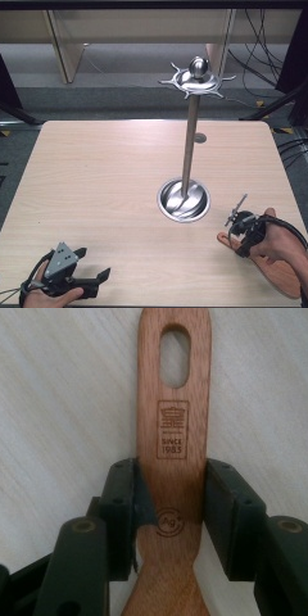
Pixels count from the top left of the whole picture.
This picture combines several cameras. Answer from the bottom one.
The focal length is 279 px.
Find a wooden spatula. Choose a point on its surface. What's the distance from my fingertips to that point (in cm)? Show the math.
Where the fingertips would meet: pixel (165, 483), depth ≈ 11.2 cm
Wooden spatula: pixel (173, 437), depth ≈ 8.9 cm
Ahead = object depth − fingertip depth = 8.9 − 11.2 = -2.3 cm
Right of the fingertips ≈ 0.1 cm
Down from the fingertips ≈ -1.7 cm
Distance = √(ahead² + right² + down²) = √((-2.3)² + 0.1² + (-1.7)²) = 2.9 cm
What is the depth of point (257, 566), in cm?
7.4
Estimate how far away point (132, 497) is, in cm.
8.1
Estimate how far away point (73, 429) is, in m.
0.110
